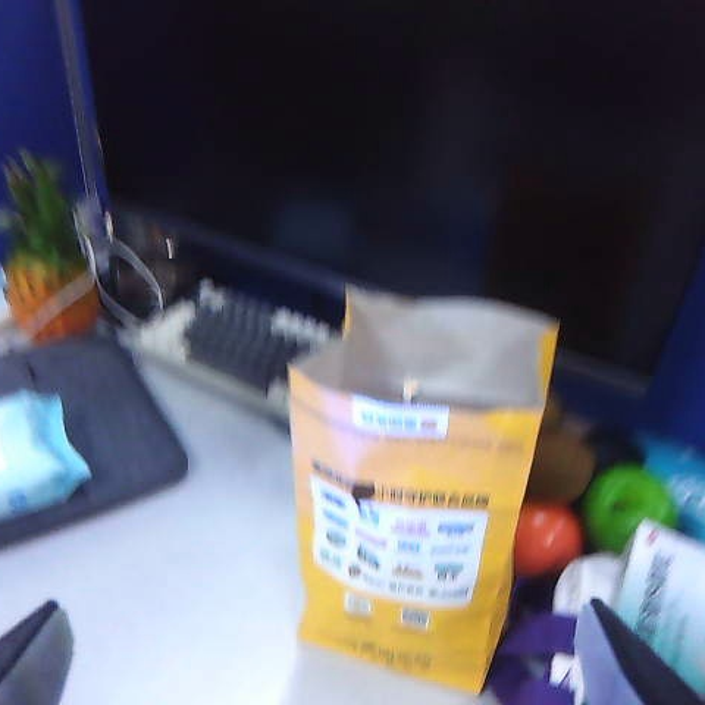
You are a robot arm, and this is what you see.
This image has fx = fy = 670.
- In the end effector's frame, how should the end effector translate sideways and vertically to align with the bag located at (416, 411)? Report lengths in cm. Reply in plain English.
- To line the gripper up with the bag located at (416, 411) in its own frame, it should move 2.0 cm to the right and 13.6 cm down.
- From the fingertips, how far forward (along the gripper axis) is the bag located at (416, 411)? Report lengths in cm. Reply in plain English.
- Still 23.0 cm.
